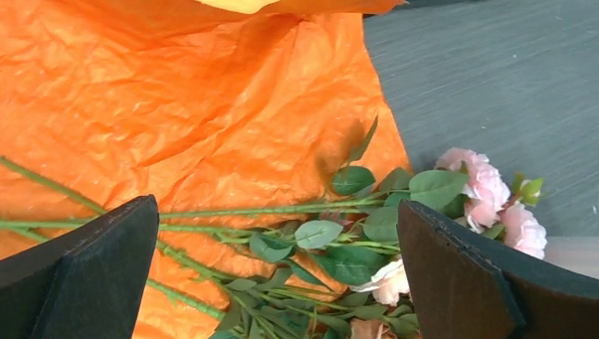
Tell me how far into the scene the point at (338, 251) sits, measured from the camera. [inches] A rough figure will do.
approx. 14 in
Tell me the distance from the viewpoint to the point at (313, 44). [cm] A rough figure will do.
approx. 40 cm
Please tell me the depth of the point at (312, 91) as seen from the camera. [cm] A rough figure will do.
approx. 41 cm
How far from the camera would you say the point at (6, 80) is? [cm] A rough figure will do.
approx. 33 cm
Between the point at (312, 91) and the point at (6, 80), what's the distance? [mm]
approx. 258 mm
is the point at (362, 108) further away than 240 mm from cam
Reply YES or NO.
YES
